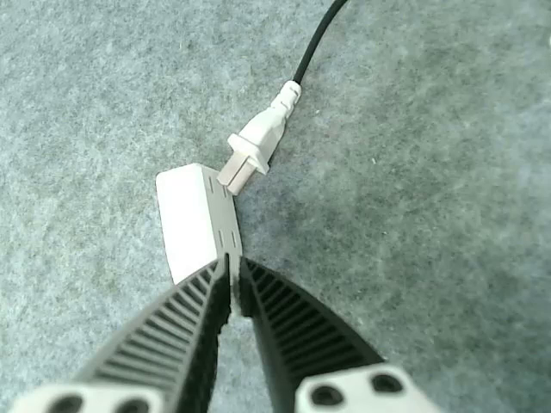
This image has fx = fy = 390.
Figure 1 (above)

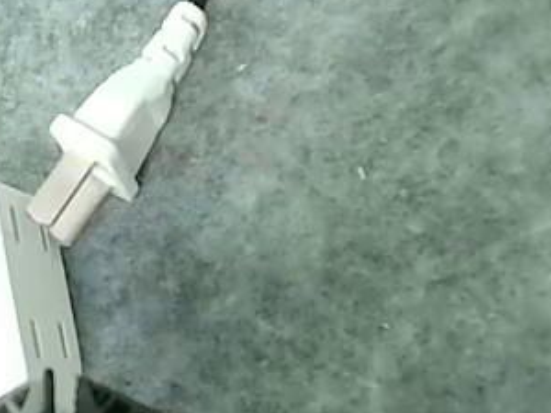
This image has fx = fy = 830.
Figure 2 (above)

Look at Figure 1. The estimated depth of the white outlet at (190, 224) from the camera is fourteen centimetres.
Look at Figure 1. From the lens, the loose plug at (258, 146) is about sixteen centimetres away.
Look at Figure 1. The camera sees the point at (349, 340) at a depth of nine centimetres.
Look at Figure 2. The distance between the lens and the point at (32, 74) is eighteen centimetres.
